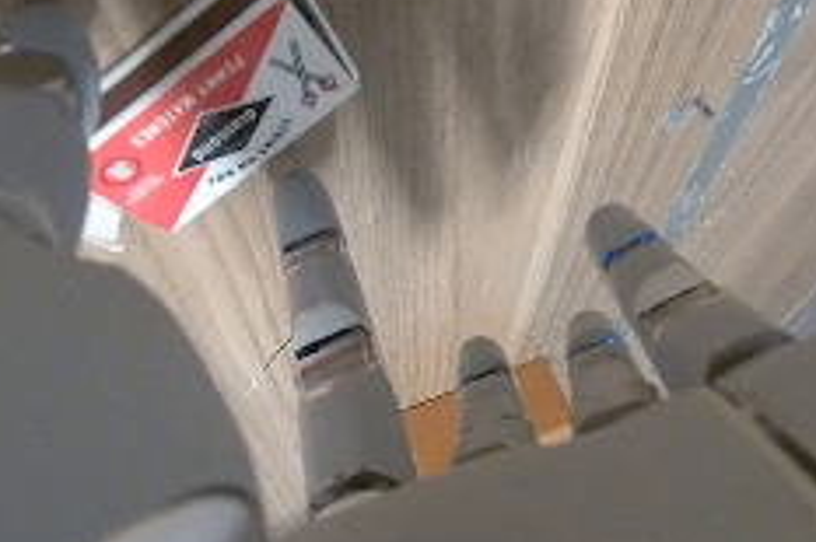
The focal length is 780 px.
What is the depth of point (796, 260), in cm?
53.2
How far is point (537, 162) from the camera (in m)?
0.26
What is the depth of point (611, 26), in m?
0.21
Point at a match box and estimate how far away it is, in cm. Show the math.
Location: (215, 96)
Edge pixels: (150, 34), (257, 168)
Span in the image = √((257 − 150)² + (168 − 34)²) = 171 px
Physical span ≈ 3.5 cm
Depth = focal length × physical span / span in the image = 780 × 3.5 / 171 = 16.0 cm
